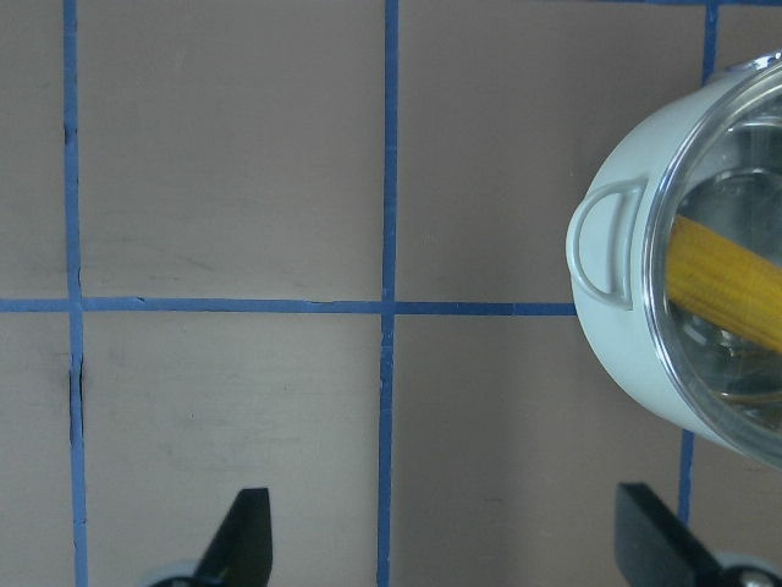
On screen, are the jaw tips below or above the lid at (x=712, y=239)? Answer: below
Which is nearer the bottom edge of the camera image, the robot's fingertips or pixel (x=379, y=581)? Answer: pixel (x=379, y=581)
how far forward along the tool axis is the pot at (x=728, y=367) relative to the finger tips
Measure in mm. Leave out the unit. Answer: 236
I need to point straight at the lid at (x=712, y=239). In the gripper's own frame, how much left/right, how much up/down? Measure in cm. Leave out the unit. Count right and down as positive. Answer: (19.1, -7.2)
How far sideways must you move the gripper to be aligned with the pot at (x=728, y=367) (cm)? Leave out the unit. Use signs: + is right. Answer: 22.3
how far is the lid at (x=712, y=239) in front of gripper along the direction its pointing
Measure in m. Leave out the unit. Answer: 0.209
